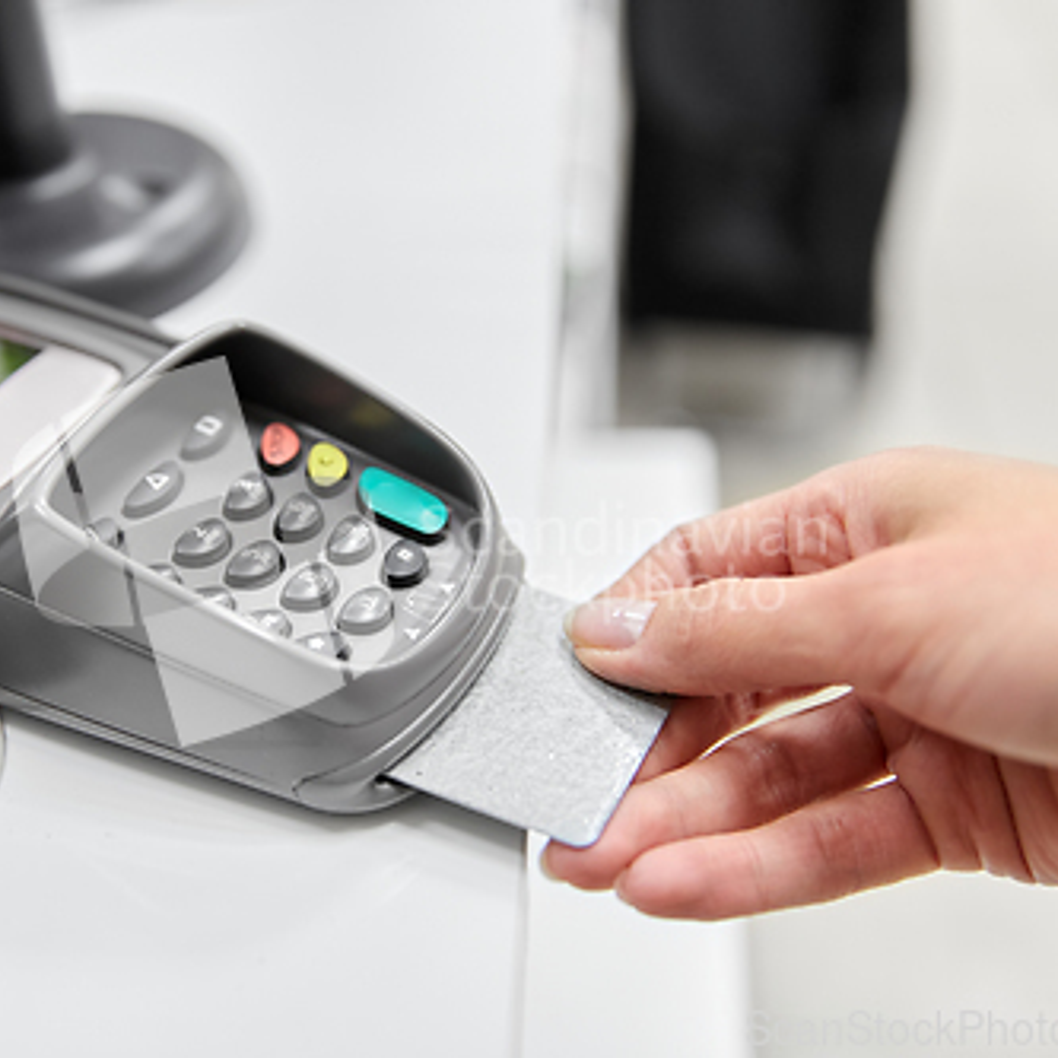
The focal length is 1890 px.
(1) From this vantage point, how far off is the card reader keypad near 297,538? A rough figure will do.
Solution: Around 36cm.
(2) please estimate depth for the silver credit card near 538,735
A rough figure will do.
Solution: Around 35cm.
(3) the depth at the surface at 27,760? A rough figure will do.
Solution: Around 36cm.
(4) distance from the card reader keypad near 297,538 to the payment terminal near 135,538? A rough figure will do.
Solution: Around 3cm.
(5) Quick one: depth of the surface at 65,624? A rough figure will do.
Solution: Around 34cm.
